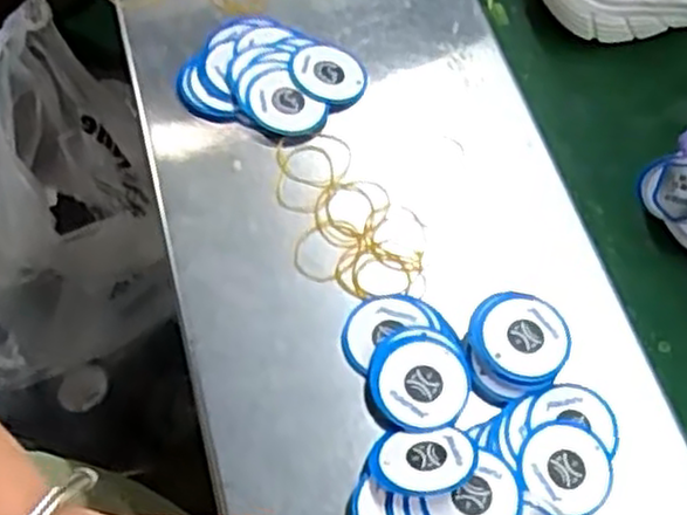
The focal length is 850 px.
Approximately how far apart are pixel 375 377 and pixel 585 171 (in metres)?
0.224

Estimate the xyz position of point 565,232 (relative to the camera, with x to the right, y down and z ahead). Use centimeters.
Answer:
(13.4, -1.5, 49.8)

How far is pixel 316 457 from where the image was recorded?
423 mm

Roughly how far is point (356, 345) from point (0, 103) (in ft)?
1.267

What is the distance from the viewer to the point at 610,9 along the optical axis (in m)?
0.586

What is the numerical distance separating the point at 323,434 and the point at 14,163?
1.313 feet

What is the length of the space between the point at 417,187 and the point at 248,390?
156mm

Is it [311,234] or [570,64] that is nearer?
[311,234]

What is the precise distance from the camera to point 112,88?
0.815m

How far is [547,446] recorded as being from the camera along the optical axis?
0.419 m

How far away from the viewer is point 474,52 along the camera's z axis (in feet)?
1.835

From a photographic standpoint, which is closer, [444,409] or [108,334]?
[444,409]

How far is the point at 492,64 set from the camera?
0.555 m

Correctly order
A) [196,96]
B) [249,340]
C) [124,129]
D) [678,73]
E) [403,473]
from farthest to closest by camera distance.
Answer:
1. [124,129]
2. [678,73]
3. [196,96]
4. [249,340]
5. [403,473]

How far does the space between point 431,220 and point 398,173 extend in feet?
0.121

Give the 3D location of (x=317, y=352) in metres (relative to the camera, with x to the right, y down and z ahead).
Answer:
(-0.012, 0.050, 0.454)

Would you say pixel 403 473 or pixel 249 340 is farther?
pixel 249 340

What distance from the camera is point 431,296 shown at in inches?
18.61

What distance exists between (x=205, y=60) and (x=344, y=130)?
0.094m

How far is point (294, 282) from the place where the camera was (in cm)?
47.4

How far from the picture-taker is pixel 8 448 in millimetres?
326

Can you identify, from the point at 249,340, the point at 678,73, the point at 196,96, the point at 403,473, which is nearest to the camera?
the point at 403,473

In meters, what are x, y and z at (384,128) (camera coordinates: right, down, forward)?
(0.027, -0.081, 0.533)
